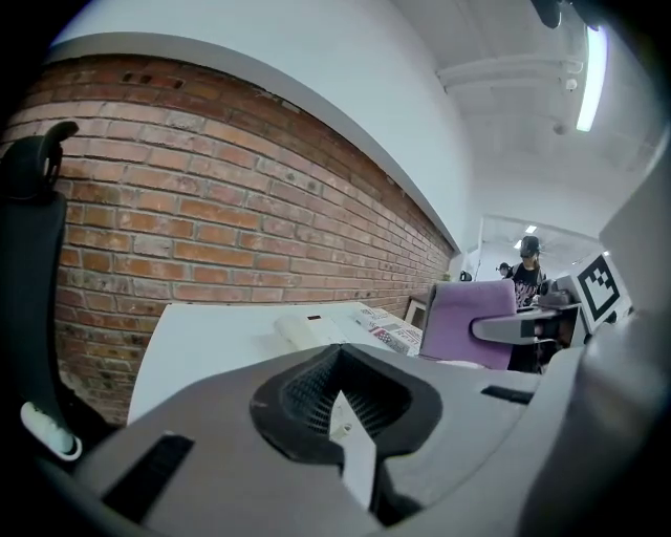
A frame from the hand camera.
which is deeper the spot at pixel (215, 170) or the spot at pixel (353, 250)
(A) the spot at pixel (353, 250)
(B) the spot at pixel (215, 170)
Answer: (A) the spot at pixel (353, 250)
distance from camera to the spot at pixel (315, 154)?
(A) 31.1in
(B) 20.0in
(C) 12.9in
Answer: (B) 20.0in
Can you tell how far the spot at pixel (434, 162) is from the camera?
(A) 18.4in
(B) 10.4in
(C) 32.8in
(D) 5.8in
Answer: (C) 32.8in
distance camera the spot at pixel (412, 345)
(A) 8.0in
(B) 11.4in
(C) 16.4in
Answer: (C) 16.4in
Now determine: the spot at pixel (372, 146) or the spot at pixel (247, 209), which is farther from the camera?
(A) the spot at pixel (372, 146)
(B) the spot at pixel (247, 209)
Answer: (A) the spot at pixel (372, 146)
